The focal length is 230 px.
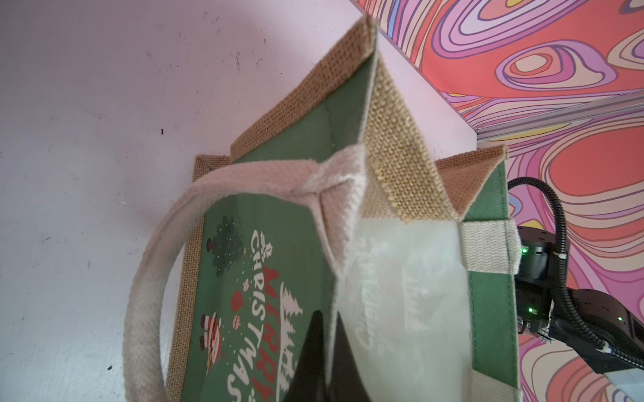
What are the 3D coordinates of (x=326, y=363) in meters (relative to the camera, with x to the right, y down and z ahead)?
(0.001, 0.045, 0.066)

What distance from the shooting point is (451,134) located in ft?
2.099

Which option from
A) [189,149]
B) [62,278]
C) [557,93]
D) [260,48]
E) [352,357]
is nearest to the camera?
[352,357]

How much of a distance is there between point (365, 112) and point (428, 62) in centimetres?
61.6

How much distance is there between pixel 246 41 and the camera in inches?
10.90

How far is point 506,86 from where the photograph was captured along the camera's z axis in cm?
59.3

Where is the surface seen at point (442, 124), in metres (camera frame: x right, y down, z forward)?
(0.325, -0.187, 0.607)

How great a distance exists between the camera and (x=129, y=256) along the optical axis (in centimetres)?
20.0

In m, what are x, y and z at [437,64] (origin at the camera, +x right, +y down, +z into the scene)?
(0.285, -0.310, 0.556)

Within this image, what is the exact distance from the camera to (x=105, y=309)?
190mm

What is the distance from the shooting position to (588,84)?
55.1 cm

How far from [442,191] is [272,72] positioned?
281 millimetres

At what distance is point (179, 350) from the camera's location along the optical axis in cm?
20.5

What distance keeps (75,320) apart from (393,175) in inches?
10.28

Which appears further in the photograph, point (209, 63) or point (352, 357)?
point (209, 63)

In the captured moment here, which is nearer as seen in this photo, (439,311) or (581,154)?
(439,311)

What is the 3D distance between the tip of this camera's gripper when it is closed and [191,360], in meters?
0.167

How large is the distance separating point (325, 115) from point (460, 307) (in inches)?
8.61

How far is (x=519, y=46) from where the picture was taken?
0.482m

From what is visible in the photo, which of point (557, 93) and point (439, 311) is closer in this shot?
point (439, 311)

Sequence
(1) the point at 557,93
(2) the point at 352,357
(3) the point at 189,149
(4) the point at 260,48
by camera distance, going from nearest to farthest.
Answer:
(2) the point at 352,357, (3) the point at 189,149, (4) the point at 260,48, (1) the point at 557,93

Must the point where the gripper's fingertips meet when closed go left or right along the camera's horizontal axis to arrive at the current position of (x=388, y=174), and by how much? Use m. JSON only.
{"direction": "right", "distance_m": 0.027}

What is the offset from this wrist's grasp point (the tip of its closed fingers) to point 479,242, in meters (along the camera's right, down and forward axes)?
(0.134, -0.015, 0.098)

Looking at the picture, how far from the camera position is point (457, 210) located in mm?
115

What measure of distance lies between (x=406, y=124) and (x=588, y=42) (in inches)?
27.22

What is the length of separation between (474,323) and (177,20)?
1.313 feet

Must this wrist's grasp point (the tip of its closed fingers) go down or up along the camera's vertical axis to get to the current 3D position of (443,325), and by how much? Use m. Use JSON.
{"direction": "down", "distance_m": 0.062}
